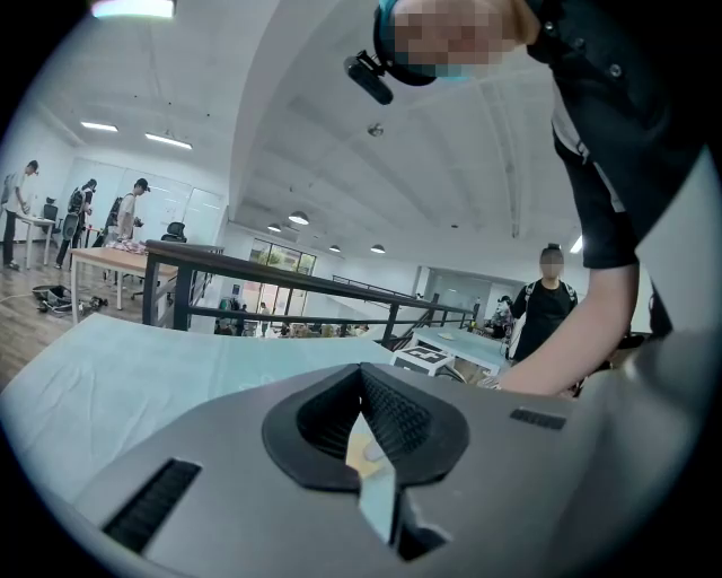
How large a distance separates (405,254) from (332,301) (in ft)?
10.175

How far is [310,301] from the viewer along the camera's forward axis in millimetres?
6053

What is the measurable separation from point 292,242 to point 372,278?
334.8cm

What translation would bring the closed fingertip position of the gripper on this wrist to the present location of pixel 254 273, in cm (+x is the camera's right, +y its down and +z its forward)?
(-44.1, -9.4, 52.7)

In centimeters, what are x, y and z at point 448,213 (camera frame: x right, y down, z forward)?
(246.0, -191.8, 415.2)

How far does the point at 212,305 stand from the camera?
2299 mm

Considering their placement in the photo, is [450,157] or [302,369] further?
[450,157]

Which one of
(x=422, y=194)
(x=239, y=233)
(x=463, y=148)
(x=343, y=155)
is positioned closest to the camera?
(x=463, y=148)

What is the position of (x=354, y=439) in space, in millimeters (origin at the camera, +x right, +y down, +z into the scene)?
(-8, 312, 267)

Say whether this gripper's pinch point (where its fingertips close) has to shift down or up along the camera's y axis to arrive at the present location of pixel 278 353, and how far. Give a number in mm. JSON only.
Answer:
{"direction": "down", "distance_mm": 184}

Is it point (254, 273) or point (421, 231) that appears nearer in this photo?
point (254, 273)

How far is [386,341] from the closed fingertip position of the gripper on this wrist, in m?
1.347

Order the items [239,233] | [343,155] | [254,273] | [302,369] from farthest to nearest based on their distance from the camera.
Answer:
[239,233] > [343,155] > [254,273] > [302,369]

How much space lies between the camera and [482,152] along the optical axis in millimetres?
1955

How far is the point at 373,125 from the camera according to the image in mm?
1578

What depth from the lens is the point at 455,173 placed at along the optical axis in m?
2.664

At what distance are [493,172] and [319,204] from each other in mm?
4592

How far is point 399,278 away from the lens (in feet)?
19.212

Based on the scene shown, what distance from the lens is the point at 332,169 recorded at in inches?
133.82

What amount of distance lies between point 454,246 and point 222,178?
6.810 m

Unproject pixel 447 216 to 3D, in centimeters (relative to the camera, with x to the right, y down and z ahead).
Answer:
(249.4, -190.5, 428.3)

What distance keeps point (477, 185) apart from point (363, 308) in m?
4.603

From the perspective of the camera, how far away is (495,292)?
4.586m

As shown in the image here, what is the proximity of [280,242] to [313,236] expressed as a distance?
1.260 m

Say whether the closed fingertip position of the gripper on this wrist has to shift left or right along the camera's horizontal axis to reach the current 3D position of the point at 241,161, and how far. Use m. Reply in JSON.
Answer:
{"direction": "left", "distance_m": 1.455}

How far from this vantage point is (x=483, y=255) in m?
4.365

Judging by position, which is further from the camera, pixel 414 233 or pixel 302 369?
pixel 414 233
